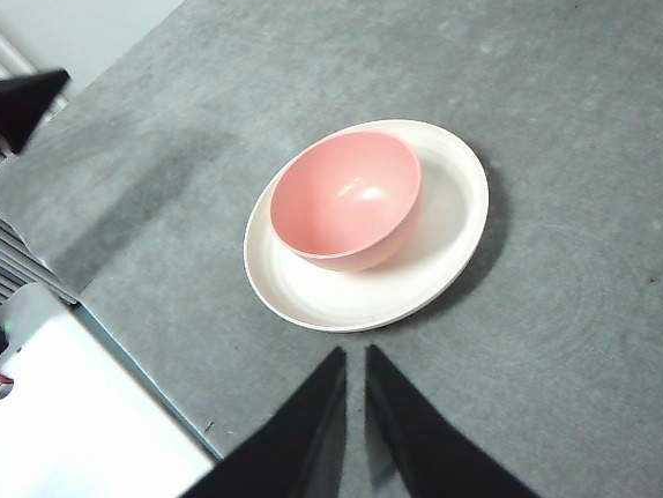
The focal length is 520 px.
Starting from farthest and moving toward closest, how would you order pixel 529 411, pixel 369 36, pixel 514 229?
pixel 369 36 > pixel 514 229 > pixel 529 411

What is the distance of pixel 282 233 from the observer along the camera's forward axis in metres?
0.39

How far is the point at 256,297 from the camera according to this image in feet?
1.43

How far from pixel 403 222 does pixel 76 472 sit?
307mm

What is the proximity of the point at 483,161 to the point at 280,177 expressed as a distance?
166 millimetres

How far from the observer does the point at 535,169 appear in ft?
1.30

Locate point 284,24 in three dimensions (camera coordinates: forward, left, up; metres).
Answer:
(0.655, 0.059, 0.282)

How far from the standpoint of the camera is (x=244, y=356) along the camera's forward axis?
40.7 cm

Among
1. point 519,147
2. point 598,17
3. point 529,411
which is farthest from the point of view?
point 598,17

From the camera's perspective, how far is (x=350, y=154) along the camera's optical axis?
0.42 metres

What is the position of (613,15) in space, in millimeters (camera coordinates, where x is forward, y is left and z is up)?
(455, -253, 210)

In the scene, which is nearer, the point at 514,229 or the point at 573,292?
the point at 573,292

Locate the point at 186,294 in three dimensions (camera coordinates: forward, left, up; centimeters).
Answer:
(46.6, 12.7, -4.0)

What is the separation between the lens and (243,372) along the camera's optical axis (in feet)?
1.31

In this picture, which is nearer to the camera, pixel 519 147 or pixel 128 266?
pixel 519 147

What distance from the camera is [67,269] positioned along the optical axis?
1.790ft

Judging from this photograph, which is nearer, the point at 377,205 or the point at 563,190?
the point at 563,190

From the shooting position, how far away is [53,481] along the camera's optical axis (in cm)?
40.7

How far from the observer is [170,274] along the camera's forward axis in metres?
0.49

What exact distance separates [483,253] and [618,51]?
223 mm

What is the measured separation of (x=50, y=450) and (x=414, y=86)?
44.5 cm

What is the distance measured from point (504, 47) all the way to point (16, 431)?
54.6 centimetres

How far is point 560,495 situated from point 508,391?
61 millimetres
